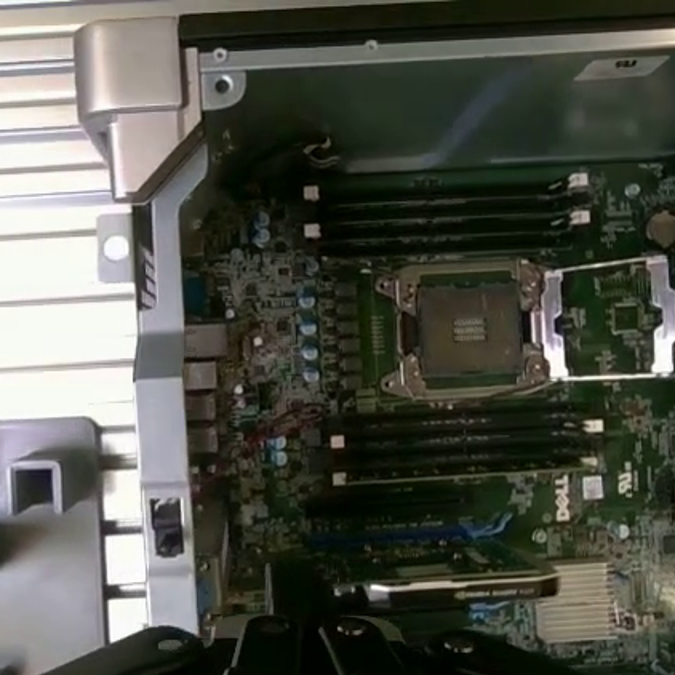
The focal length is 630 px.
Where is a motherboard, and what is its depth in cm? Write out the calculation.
Position in the image: (451, 371)
Edges: (452, 172), (463, 618)
Size in the image = sqrt((463 - 452)^2 + (618 - 172)^2) = 446 px
True size: about 25.4 cm
Depth = focal length * true size / size in the image = 630 * 25.4 / 446 = 35.9 cm
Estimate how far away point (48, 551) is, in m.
0.376
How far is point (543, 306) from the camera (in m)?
0.350
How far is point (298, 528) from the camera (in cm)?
36.0
